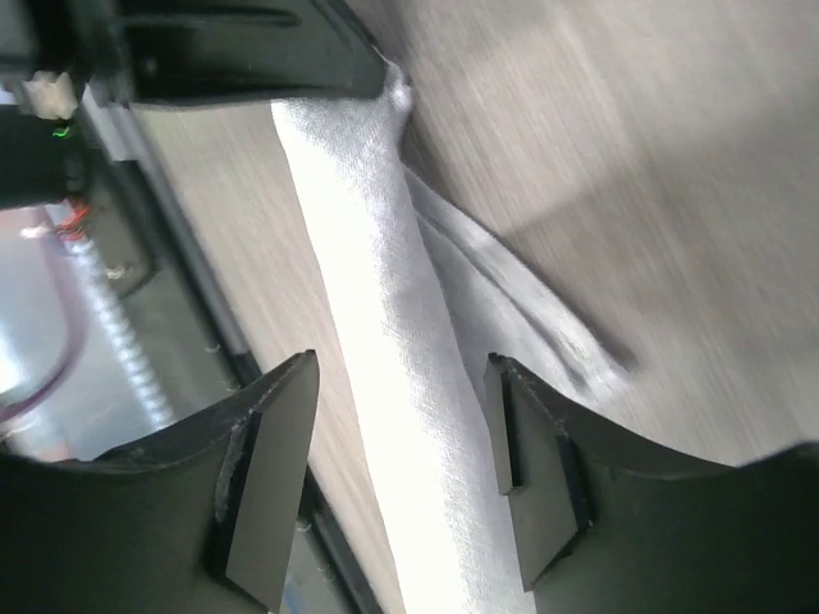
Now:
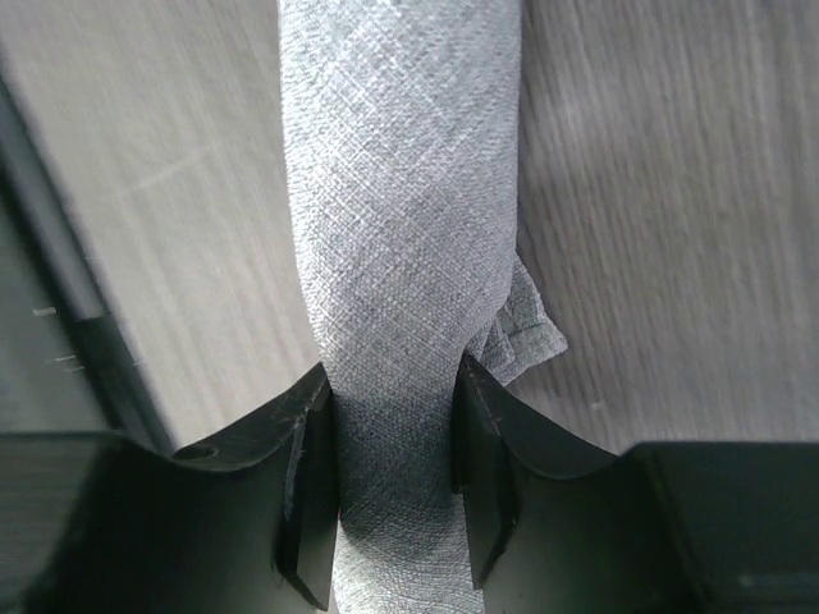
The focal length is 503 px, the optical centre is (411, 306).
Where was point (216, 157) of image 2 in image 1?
[287, 229]
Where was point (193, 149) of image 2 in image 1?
[273, 225]
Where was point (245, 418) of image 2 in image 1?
on the gripper
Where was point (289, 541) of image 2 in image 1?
on the gripper
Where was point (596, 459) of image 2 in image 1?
on the gripper
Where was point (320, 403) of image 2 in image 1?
on the gripper
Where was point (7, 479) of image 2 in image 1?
on the gripper
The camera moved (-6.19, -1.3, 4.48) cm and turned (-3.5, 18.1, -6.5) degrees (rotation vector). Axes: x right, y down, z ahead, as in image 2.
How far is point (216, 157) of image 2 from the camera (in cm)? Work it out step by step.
Match in image 1: (287, 229)
Lens distortion: small
Without the rotation = (287, 229) rotated by (3.5, -18.1, 6.5) degrees = (108, 158)
Parallax in x = 108 - 216 = -108 px
Pixels from centre = 108 - 411 = -303 px
Depth = (focal length * move right - pixels from centre * move ahead) / parallax = (503 * (-6.19) - (-303) * 4.48) / (-108) = (-3113.57 - (-1357.44)) / (-108) = -1756.13 / (-108) = 16.3 cm
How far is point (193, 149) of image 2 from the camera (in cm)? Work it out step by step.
Match in image 1: (273, 225)
Lens distortion: small
Without the rotation = (273, 225) rotated by (3.5, -18.1, 6.5) degrees = (90, 150)
Parallax in x = 90 - 193 = -103 px
Pixels from centre = 90 - 411 = -321 px
Depth = (focal length * move right - pixels from centre * move ahead) / parallax = (503 * (-6.19) - (-321) * 4.48) / (-103) = (-3113.57 - (-1438.08)) / (-103) = -1675.49 / (-103) = 16.3 cm
